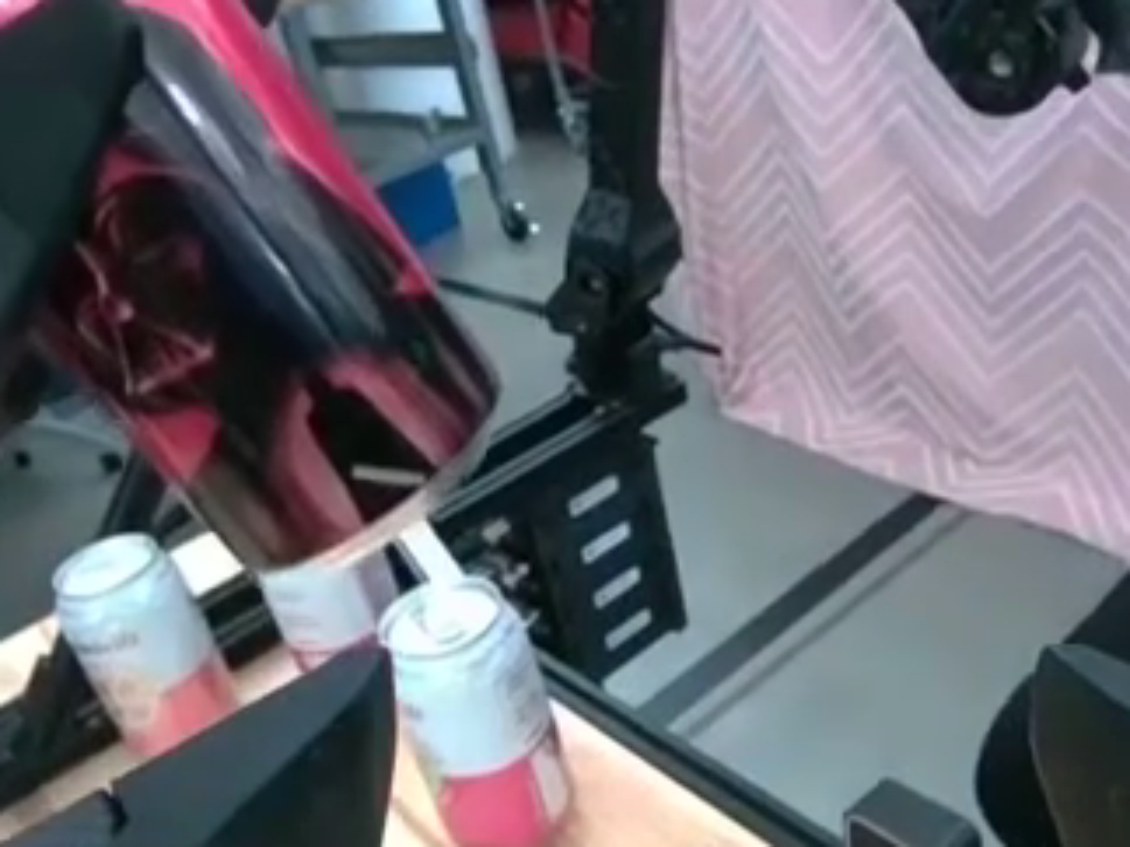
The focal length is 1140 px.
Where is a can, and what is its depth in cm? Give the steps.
Location: (127, 614)
Edge pixels: (84, 673), (198, 605)
Size in pixels = sqrt((198 - 84)**2 + (673 - 605)**2) = 133 px
True size ~ 7.0 cm
Depth = focal length * true size / size in pixels = 1140 * 7.0 / 133 = 60.0 cm
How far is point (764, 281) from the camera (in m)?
2.452
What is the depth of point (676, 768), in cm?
56.0
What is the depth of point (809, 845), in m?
0.500
